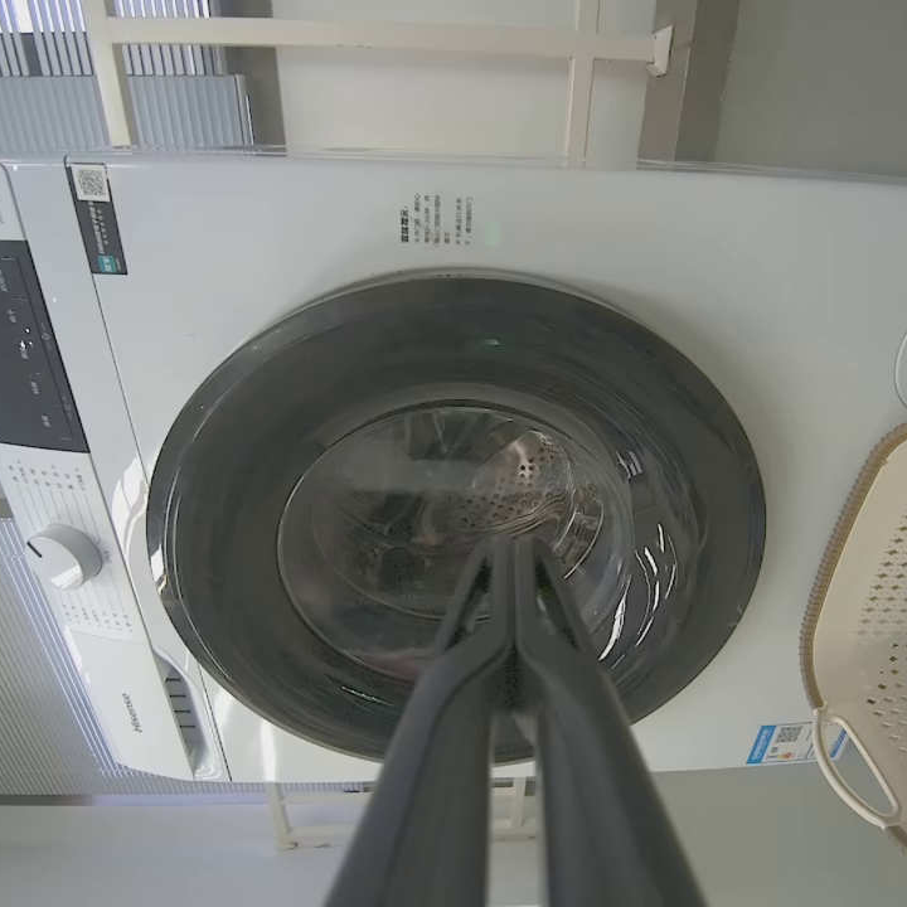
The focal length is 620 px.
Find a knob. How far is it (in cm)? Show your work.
Position in the image: (61, 552)
Edges: (44, 529), (82, 582)
Size in pixels = √((82 - 44)² + (582 - 529)²) = 65 px
Physical size ≈ 5.1 cm
Depth = focal length × physical size / size in pixels = 620 × 5.1 / 65 = 48.6 cm
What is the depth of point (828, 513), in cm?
50.8
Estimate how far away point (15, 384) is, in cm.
42.3
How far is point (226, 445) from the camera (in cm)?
40.5
